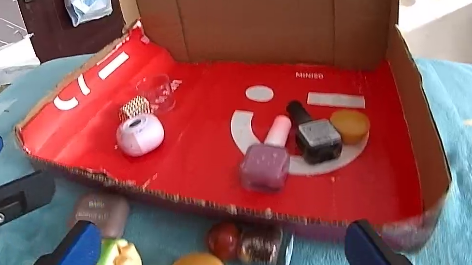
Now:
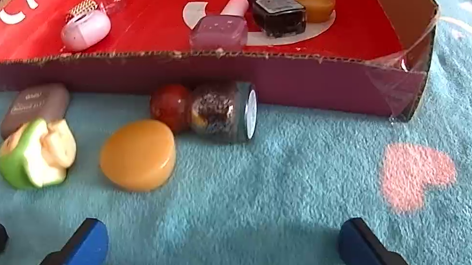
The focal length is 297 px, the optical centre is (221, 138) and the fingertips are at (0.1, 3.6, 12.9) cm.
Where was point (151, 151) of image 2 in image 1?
out of view
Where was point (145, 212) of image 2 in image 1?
out of view
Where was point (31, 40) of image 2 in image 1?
[85, 131]
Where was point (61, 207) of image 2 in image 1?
out of view
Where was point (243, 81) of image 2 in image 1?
[285, 230]
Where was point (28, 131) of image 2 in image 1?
[104, 254]
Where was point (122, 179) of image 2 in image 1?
out of view
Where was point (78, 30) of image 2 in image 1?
[134, 138]
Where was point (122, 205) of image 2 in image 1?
out of view
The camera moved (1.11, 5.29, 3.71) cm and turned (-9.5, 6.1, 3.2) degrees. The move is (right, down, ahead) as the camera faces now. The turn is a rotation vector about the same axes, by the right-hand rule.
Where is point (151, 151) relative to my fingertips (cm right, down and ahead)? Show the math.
Match in image 1: out of view, so can't triangulate
Estimated depth: about 13.0 cm
Right of the camera = (x - centre x) * depth / focal length = (151 - 221) * 13.0 / 297 = -3.1 cm
Down from the camera = (y - centre y) * depth / focal length = (151 - 138) * 13.0 / 297 = 0.6 cm
From the fingertips = (right, down, depth) - fingertips = (-3.1, 0.6, 13.0) - (0.1, 3.6, 12.9) = (-3.2, -3.0, 0.1) cm
If I closed now, would that point be between the fingertips? no
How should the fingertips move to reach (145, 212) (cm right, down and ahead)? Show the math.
Match in image 1: out of view, so can't triangulate
Estimated depth: about 13.0 cm
Right of the camera: about -3.5 cm
Down from the camera: about 3.4 cm
From the fingertips = (right, down, depth) - fingertips = (-3.5, 3.4, 13.0) - (0.1, 3.6, 12.9) = (-3.6, -0.2, 0.1) cm
If I closed now, would that point be between the fingertips? maybe
